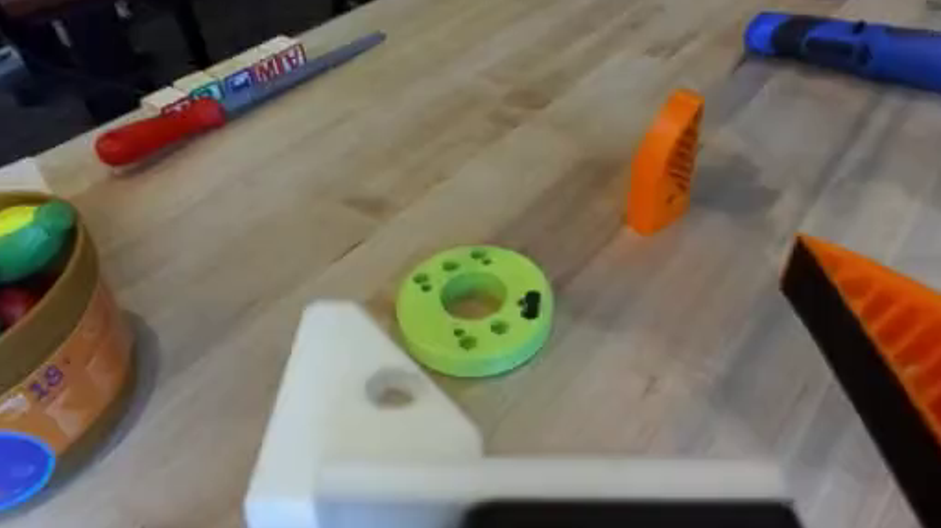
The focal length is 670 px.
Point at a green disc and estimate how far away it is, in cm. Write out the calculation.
Location: (476, 294)
Opposite edges: (397, 311), (550, 311)
Apparent span = 550 - 397 = 153 px
Physical span ≈ 8.6 cm
Distance from the camera = focal length × physical span / apparent span = 670 × 8.6 / 153 = 37.7 cm
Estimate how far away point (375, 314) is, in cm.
40.1
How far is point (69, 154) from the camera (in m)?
0.57
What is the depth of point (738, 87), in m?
0.58
